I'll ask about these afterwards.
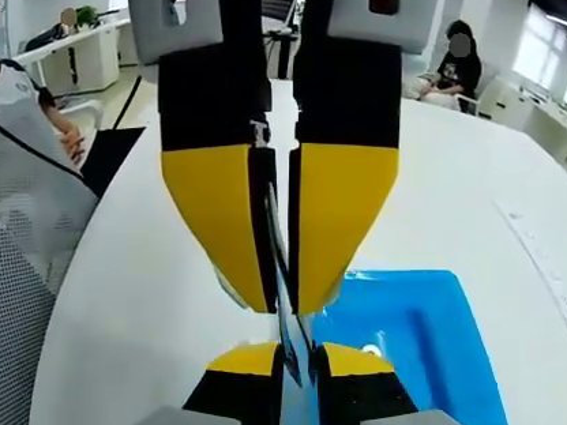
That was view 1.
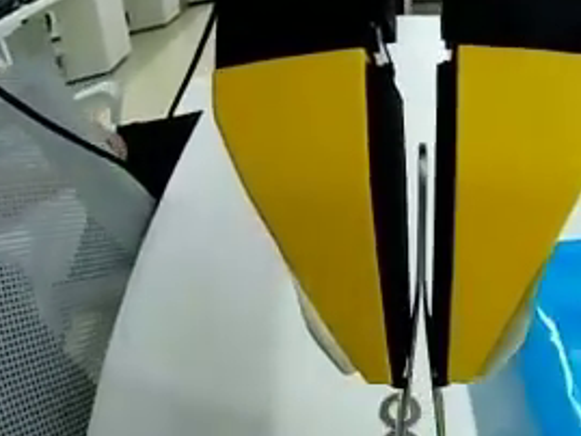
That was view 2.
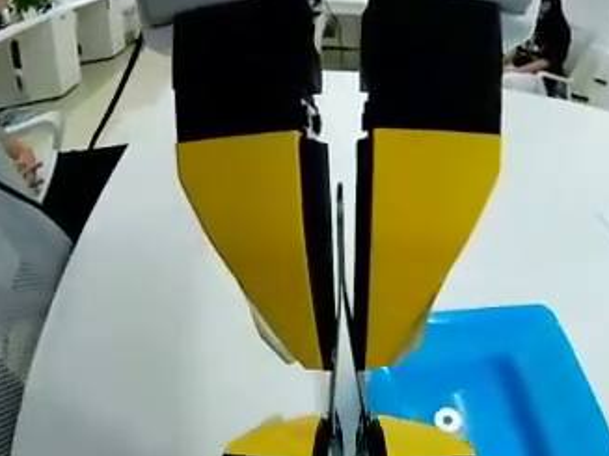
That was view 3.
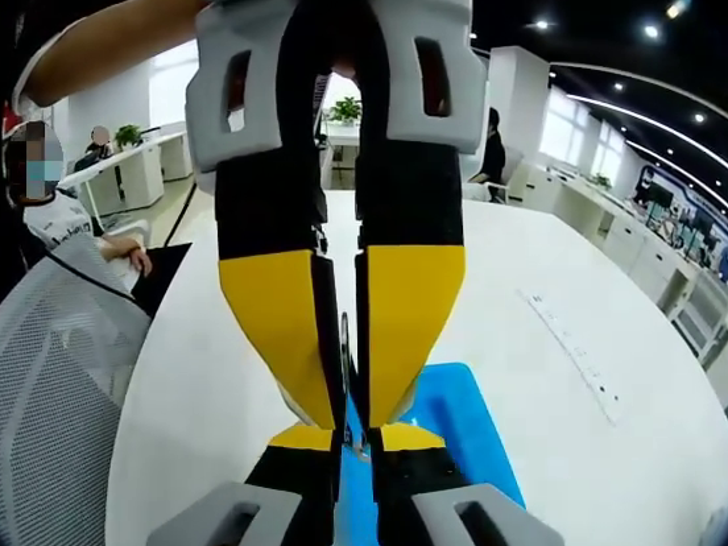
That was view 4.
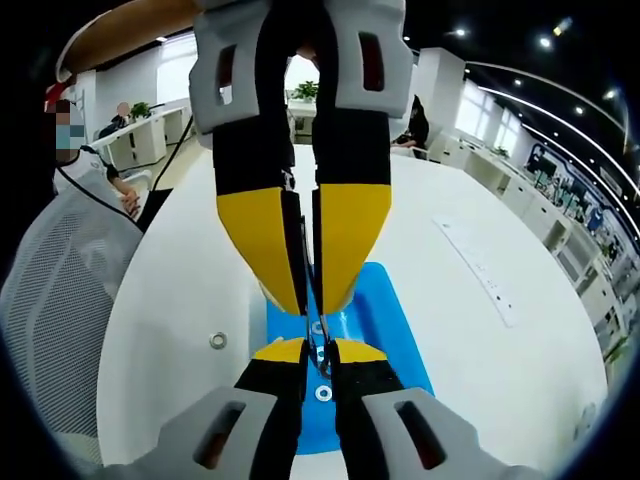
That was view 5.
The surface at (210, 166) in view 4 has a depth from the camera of 0.05 m.
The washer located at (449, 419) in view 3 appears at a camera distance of 0.20 m.
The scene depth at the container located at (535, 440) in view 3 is 0.18 m.
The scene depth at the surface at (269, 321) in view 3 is 0.07 m.
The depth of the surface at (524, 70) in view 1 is 2.97 m.
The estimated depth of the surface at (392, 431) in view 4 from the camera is 0.09 m.
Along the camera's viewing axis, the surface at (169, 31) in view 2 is 3.81 m out.
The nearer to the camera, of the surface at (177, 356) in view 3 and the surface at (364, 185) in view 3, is the surface at (364, 185) in view 3.
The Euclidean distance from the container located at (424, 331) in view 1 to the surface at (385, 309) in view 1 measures 0.04 m.
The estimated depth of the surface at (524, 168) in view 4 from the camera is 3.23 m.
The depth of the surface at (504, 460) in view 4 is 0.15 m.
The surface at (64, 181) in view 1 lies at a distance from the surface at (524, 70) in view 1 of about 5.38 m.
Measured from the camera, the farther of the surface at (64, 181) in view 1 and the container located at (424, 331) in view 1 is the surface at (64, 181) in view 1.
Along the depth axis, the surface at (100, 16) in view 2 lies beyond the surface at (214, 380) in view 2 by 2.73 m.
